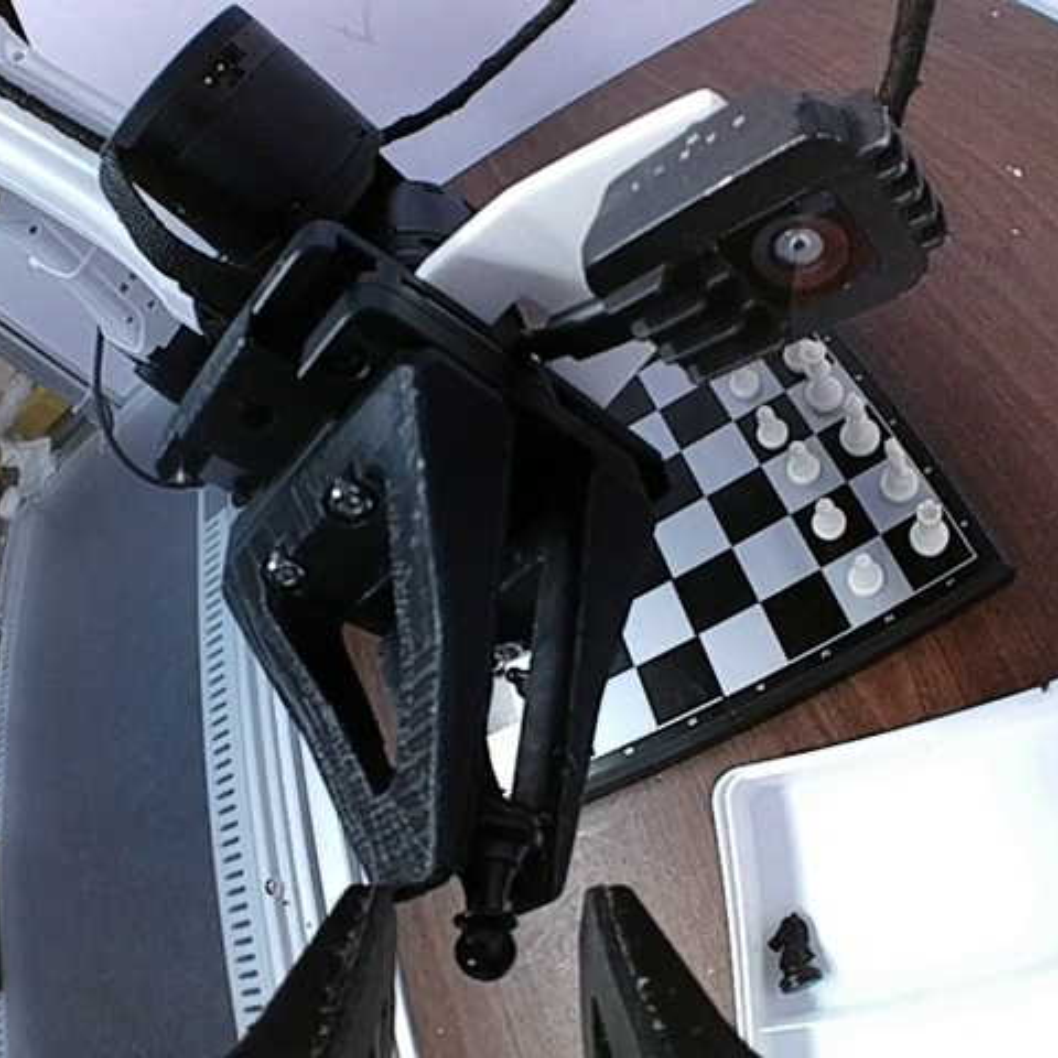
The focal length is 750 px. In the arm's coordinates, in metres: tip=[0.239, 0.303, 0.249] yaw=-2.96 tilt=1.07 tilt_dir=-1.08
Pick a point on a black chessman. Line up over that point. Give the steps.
Black chessman: at (803, 975)
Spot straight below the gripper: (490, 924)
Gap right in the image ~ 0.014 m
Gap up in the image ~ -0.024 m
Image right, in the arm's axes = (cos(yaw), sin(yaw)) = (cos(-2.96), sin(-2.96)) = (-0.984, -0.181)
Image up, in the arm's axes = (-sin(yaw), cos(yaw)) = (0.181, -0.984)
Move = gap right * image right + gap up * image up = 0.014 * (-0.984, -0.181) + (-0.024) * (0.181, -0.984) = (-0.018, 0.021) m
Target = tip + move = (0.239, 0.303) + (-0.018, 0.021) = (0.221, 0.324) m
Length of the move = sqrt((-0.018)**2 + 0.021**2) = 0.028 m
Lined up before the move (within 0.02 m)? 0.028 >= 0.02, so no
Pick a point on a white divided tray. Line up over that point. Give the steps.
White divided tray: at (975, 860)
Spot straight below the gripper: (490, 924)
Gap right in the image ~ 0.088 m
Gap up in the image ~ 0.008 m
Image right, in the arm's axes = (cos(yaw), sin(yaw)) = (cos(-2.96), sin(-2.96)) = (-0.984, -0.181)
Image up, in the arm's axes = (-sin(yaw), cos(yaw)) = (0.181, -0.984)
Move = gap right * image right + gap up * image up = 0.088 * (-0.984, -0.181) + 0.008 * (0.181, -0.984) = (-0.085, -0.024) m
Target = tip + move = (0.239, 0.303) + (-0.085, -0.024) = (0.154, 0.279) m
Length of the move = sqrt((-0.085)**2 + (-0.024)**2) = 0.088 m
Lined up before the move (within 0.02 m)? 0.088 >= 0.02, so no
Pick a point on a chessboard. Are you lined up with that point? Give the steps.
Chessboard: at (748, 618)
Spot straight below the gripper: (490, 924)
Gap right in the image ~ 0.011 m
Gap up in the image ~ 0.133 m
Image right, in the arm's axes = (cos(yaw), sin(yaw)) = (cos(-2.96), sin(-2.96)) = (-0.984, -0.181)
Image up, in the arm's axes = (-sin(yaw), cos(yaw)) = (0.181, -0.984)
Move = gap right * image right + gap up * image up = 0.011 * (-0.984, -0.181) + 0.133 * (0.181, -0.984) = (0.013, -0.133) m
Target = tip + move = (0.239, 0.303) + (0.013, -0.133) = (0.252, 0.170) m
Length of the move = sqrt(0.013**2 + (-0.133)**2) = 0.134 m
Lined up (within 0.02 m)? 0.134 >= 0.02, so no
